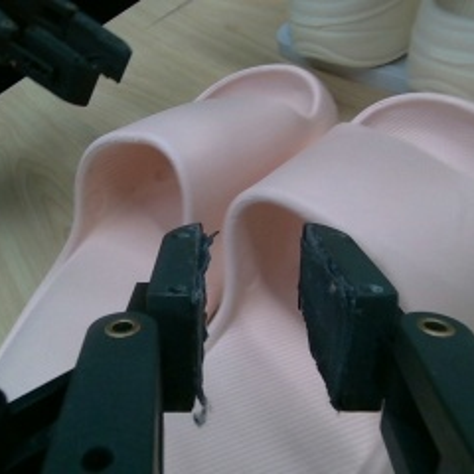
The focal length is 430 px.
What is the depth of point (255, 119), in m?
0.211
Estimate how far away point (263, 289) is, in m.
0.185
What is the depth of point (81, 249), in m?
0.240
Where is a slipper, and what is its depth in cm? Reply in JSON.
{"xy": [139, 168], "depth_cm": 23.9}
